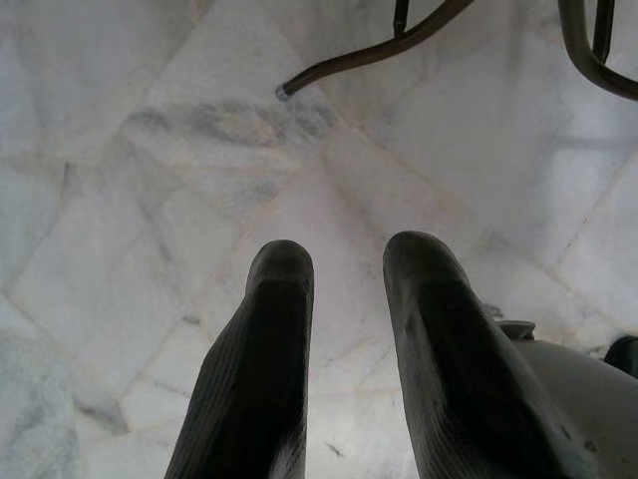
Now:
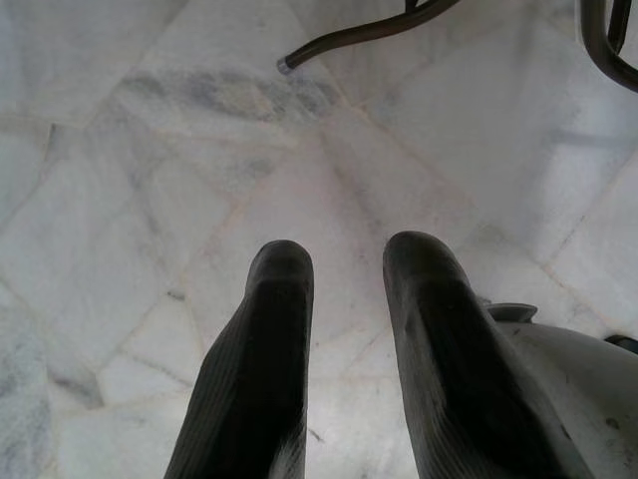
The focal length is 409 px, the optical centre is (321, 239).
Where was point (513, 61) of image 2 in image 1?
[505, 72]
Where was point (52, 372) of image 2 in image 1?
[77, 401]
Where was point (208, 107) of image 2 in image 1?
[212, 136]
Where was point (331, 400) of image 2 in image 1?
[348, 415]
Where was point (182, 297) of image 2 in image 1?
[198, 322]
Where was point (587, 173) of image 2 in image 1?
[586, 176]
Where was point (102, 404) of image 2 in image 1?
[126, 430]
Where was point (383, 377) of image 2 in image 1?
[398, 390]
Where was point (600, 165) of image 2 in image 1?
[598, 168]
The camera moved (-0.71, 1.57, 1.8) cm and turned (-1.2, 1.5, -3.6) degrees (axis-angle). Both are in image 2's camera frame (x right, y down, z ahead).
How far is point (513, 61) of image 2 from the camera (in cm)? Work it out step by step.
In image 1: (505, 72)
Lens distortion: small
With the camera's turn undone = (505, 72) rotated by (1.2, -1.5, 3.6) degrees = (504, 76)
Parallax in y = 76 - 61 = 15 px
Pixels from centre = 76 - 239 = -163 px
Depth = (focal length × move down - pixels from centre × move ahead) / parallax = (409 × 1.57 - (-163) × 1.8) / 15 = (642.13 - (-293.4)) / 15 = 935.53 / 15 = 62.4 cm
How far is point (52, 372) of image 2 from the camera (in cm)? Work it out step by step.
In image 1: (77, 401)
Lens distortion: small
With the camera's turn undone = (77, 401) rotated by (1.2, -1.5, 3.6) degrees = (55, 378)
Parallax in y = 378 - 372 = 6 px, too small to triangulate
Depth ≈ 71.0 cm
